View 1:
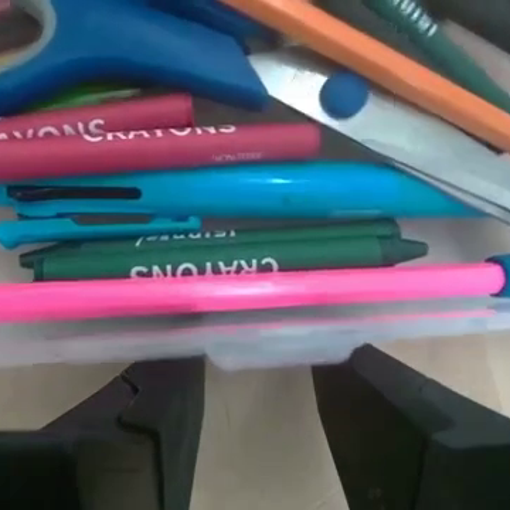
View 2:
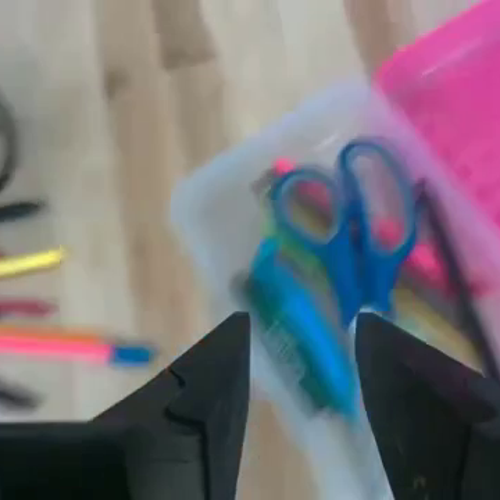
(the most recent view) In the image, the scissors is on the right.
